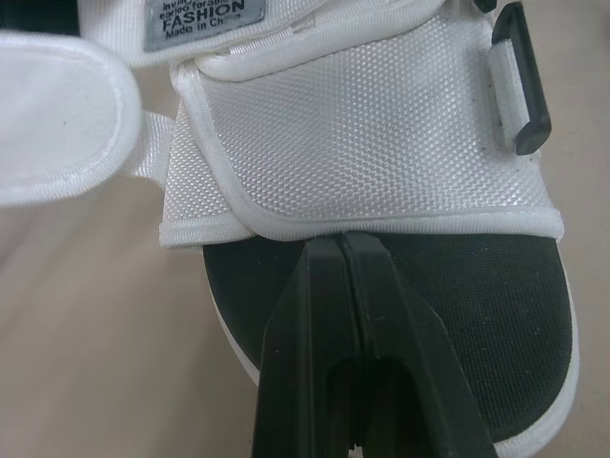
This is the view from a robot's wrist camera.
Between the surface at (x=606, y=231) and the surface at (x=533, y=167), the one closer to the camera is the surface at (x=533, y=167).
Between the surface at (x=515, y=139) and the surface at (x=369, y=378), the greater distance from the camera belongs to the surface at (x=515, y=139).
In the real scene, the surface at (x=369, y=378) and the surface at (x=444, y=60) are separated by 3.4 inches, point to point.
